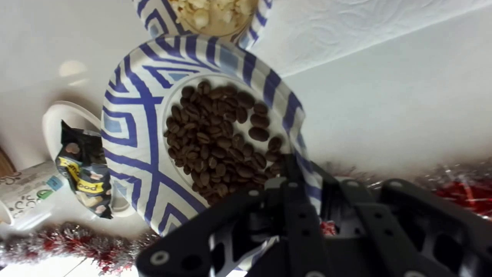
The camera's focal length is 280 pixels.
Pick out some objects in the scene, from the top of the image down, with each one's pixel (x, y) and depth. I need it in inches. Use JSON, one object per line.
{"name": "white paper towel", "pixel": [298, 35], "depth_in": 9.8}
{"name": "brown coffee bean", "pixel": [203, 87], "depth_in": 7.1}
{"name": "brown coffee bean", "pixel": [186, 92], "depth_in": 7.3}
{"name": "brown coffee bean", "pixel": [245, 99], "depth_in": 6.8}
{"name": "brown coffee bean", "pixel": [260, 108], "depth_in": 6.7}
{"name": "brown coffee bean", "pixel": [241, 113], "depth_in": 7.0}
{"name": "brown coffee bean", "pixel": [230, 116], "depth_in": 7.1}
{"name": "brown coffee bean", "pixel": [256, 120], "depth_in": 6.8}
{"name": "brown coffee bean", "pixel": [260, 134], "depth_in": 6.9}
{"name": "brown coffee bean", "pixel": [202, 137], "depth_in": 7.6}
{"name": "brown coffee bean", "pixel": [222, 142], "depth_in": 7.4}
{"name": "brown coffee bean", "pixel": [238, 155], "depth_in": 7.4}
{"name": "black snack packet", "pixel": [81, 159], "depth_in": 16.6}
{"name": "brown coffee bean", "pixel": [258, 160], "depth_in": 7.2}
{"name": "brown coffee bean", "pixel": [212, 161], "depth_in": 7.7}
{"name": "brown coffee bean", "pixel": [220, 169], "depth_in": 7.6}
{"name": "brown coffee bean", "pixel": [244, 171], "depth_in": 7.4}
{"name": "red silver tinsel garland", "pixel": [112, 254], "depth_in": 27.5}

